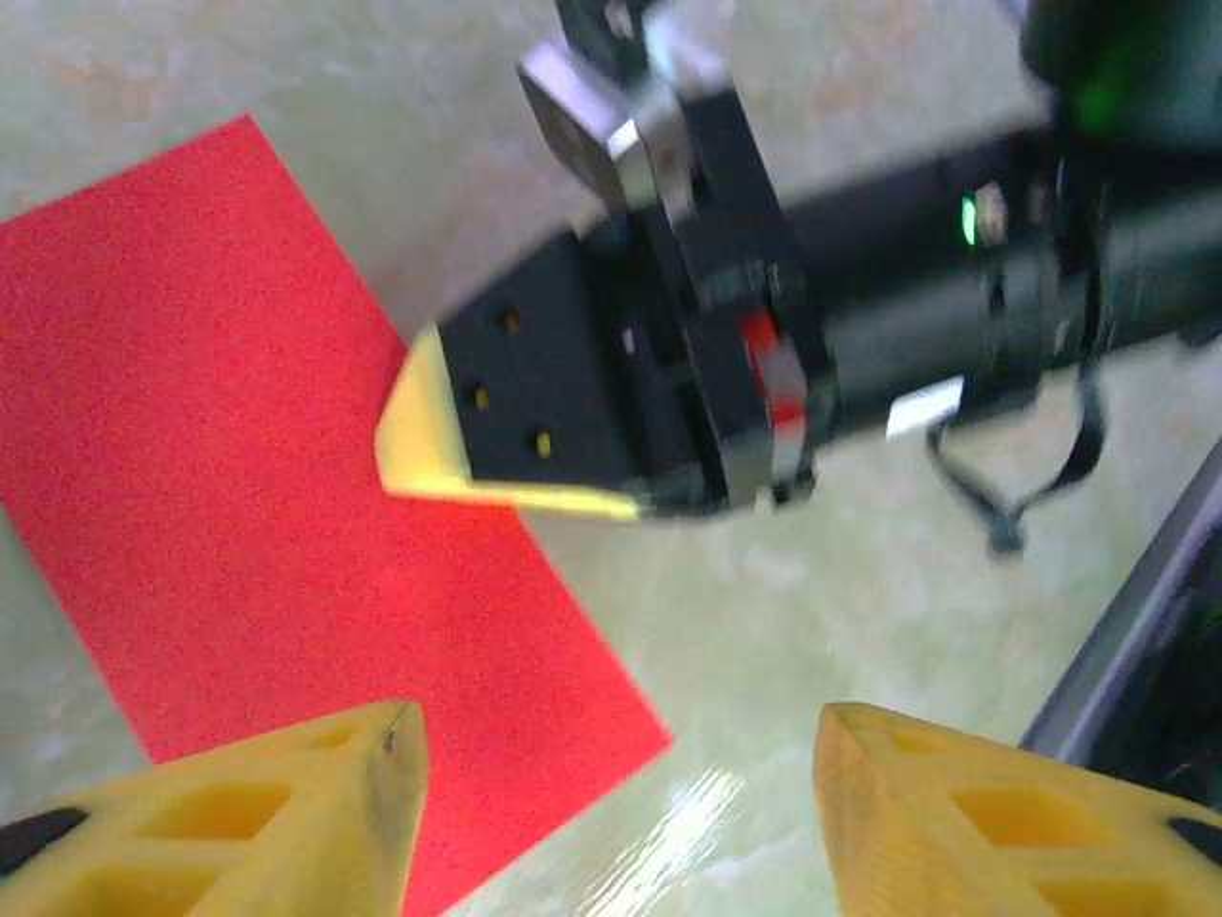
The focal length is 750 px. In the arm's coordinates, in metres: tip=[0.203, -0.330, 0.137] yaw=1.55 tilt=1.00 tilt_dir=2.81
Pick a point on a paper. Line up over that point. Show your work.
Paper: pixel (249, 478)
Spot straight below the gripper: (420, 740)
Error right in the image ≈ -0.054 m
Error up in the image ≈ 0.064 m
Image right, in the arm's axes = (cos(yaw), sin(yaw)) = (cos(1.55), sin(1.55)) = (0.021, 1.000)
Image up, in the arm's axes = (-sin(yaw), cos(yaw)) = (-1.000, 0.021)
Move = error right × image right + error up × image up = -0.054 × (0.021, 1.000) + 0.064 × (-1.000, 0.021) = (-0.065, -0.053) m
New position = tip + move = (0.203, -0.330) + (-0.065, -0.053) = (0.138, -0.383) m
Distance to move = √((-0.065)² + (-0.053)²) = 0.084 m
Lined up to begin with (within 0.02 m)? 0.084 ≥ 0.02, so no
